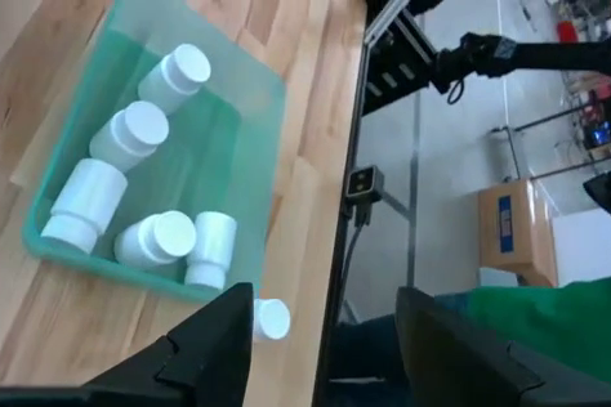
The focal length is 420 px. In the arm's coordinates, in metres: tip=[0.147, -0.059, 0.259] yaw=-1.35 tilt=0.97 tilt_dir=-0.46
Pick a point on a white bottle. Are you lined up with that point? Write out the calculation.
White bottle: at (177, 77)
Going straight down, the gripper lands at: (48, 356)
Offset right in the picture ≈ 0.043 m
Offset up in the picture ≈ 0.234 m
Picture right, in the arm's axes = (cos(yaw), sin(yaw)) = (cos(-1.35), sin(-1.35)) = (0.219, -0.976)
Picture up, in the arm's axes = (-sin(yaw), cos(yaw)) = (0.976, 0.219)
Move = offset right × picture right + offset up × picture up = 0.043 × (0.219, -0.976) + 0.234 × (0.976, 0.219) = (0.238, 0.009) m
Target = tip + move = (0.147, -0.059) + (0.238, 0.009) = (0.385, -0.050) m
Length of the move = √(0.238² + 0.009²) = 0.238 m
Lined up (within 0.02 m)? 0.238 ≥ 0.02, so no
